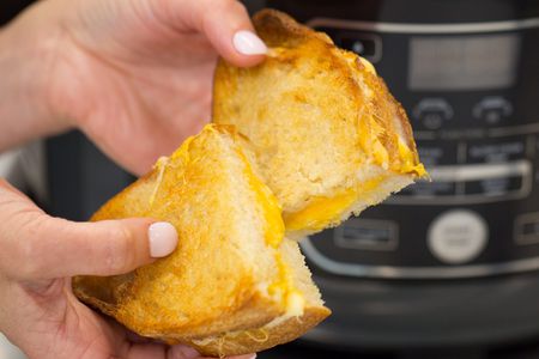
[INFO] width of the round button at pixel <458, 236>: 35 millimetres
[INFO] the control panel button at pixel <367, 235> / the digital display screen larger: the digital display screen
[INFO] estimated 3D distance, the digital display screen at pixel <462, 62> to the sandwich half at pixel <210, 256>: 204 millimetres
[INFO] point-to-point distance the round button at pixel <458, 236>–the control panel button at pixel <367, 235>: 52 millimetres
